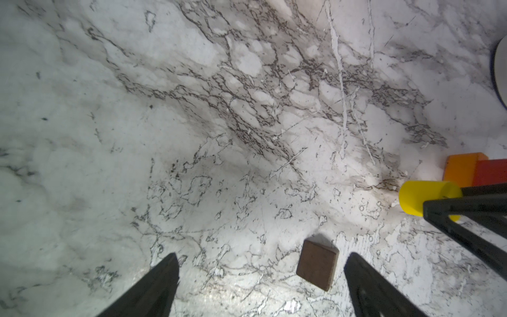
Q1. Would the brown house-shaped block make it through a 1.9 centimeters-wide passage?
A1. Nope

